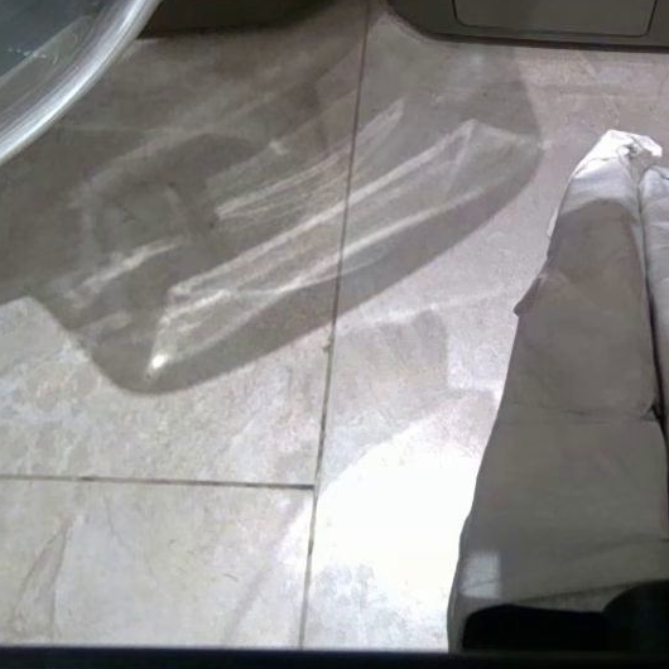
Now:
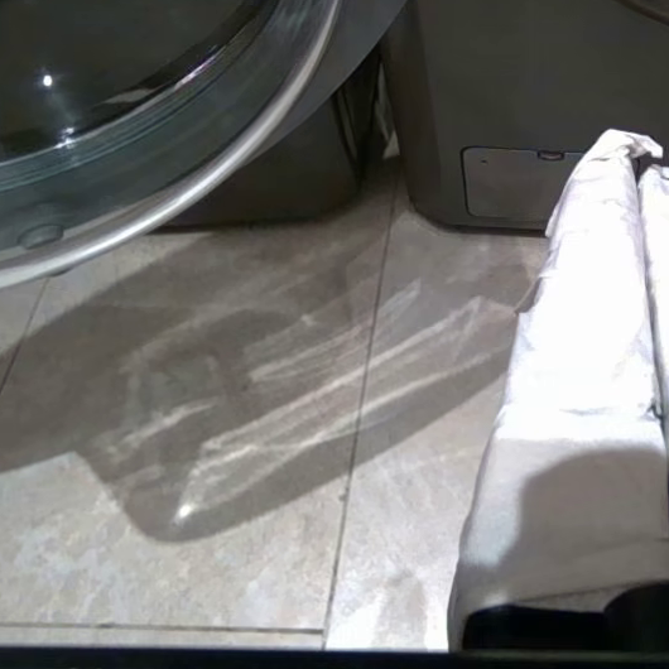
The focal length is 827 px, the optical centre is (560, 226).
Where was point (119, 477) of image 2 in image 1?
[82, 325]
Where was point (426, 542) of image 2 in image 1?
[417, 396]
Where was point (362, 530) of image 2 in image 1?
[350, 384]
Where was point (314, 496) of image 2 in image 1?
[297, 347]
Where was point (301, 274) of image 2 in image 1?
[265, 91]
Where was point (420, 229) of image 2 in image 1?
[402, 35]
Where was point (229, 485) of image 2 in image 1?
[203, 334]
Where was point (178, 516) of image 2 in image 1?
[151, 367]
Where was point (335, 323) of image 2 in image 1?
[308, 151]
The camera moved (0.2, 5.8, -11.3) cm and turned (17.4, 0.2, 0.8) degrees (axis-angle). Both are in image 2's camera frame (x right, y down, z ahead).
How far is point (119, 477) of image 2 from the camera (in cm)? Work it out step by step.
Same point in image 1: (82, 325)
Lens distortion: small
With the camera's turn undone = (82, 325) rotated by (-17.4, -0.2, -0.8) degrees = (38, 606)
Parallax in y = 606 - 477 = 129 px
Pixels from centre = 606 - 226 = 380 px
Depth = (focal length · move down - pixels from centre · move ahead) / parallax = (827 · 5.8 - 380 · (-11.3)) / 129 = (4796.6 - (-4294)) / 129 = 9090.6 / 129 = 70.5 cm
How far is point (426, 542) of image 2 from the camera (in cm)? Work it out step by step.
Same point in image 1: (417, 396)
Lens distortion: small
With the camera's turn undone = (417, 396) rotated by (-17.4, -0.2, -0.8) degrees = (401, 687)
Parallax in y = 687 - 542 = 145 px
Pixels from centre = 687 - 226 = 461 px
Depth = (focal length · move down - pixels from centre · move ahead) / parallax = (827 · 5.8 - 461 · (-11.3)) / 145 = (4796.6 - (-5209.3)) / 145 = 10005.9 / 145 = 69.0 cm
